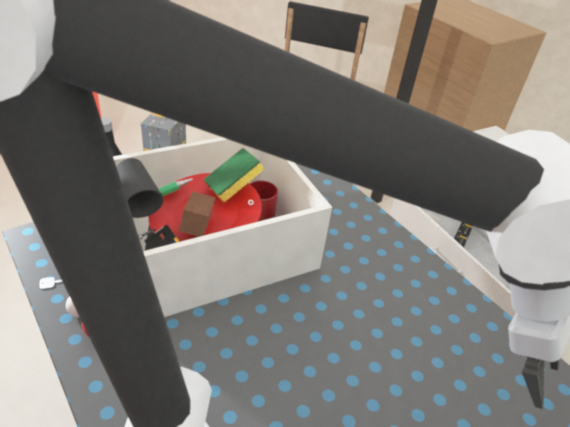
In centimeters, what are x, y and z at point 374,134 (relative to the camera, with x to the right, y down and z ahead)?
(6.7, -5.9, 38.0)

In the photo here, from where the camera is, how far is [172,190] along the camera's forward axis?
1053mm

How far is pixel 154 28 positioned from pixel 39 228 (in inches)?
7.81

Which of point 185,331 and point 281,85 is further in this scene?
point 185,331

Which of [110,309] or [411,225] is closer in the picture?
[110,309]

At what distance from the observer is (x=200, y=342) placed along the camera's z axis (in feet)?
3.000

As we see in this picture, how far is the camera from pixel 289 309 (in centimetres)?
99.1

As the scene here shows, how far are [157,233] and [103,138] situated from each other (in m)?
0.595

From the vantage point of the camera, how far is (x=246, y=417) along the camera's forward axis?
81.5 centimetres

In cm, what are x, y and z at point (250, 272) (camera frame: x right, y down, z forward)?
(-6.7, 11.4, 98.4)

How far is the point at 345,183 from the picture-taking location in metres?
1.328

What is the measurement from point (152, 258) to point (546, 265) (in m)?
0.599

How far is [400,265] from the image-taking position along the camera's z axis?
1114mm

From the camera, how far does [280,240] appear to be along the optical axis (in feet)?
3.173

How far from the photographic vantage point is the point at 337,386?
873mm

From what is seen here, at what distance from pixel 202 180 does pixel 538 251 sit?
2.537 feet

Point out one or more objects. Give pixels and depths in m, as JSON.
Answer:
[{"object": "block", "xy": [197, 214], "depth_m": 0.931}, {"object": "sponge", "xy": [234, 174], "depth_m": 1.042}, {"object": "cup", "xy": [137, 183], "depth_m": 0.938}, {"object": "key", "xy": [48, 282], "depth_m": 0.982}]

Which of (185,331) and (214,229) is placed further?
(214,229)
